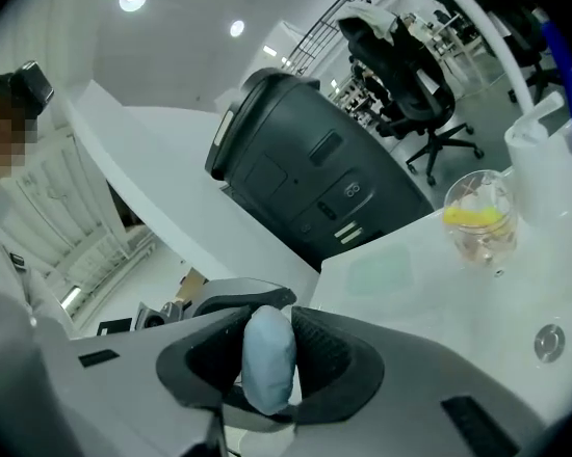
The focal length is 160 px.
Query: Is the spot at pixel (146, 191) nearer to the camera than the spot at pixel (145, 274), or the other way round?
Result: The spot at pixel (146, 191).
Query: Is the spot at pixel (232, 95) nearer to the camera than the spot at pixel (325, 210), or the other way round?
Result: The spot at pixel (325, 210).
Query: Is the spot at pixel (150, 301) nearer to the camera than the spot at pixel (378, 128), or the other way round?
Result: The spot at pixel (378, 128).
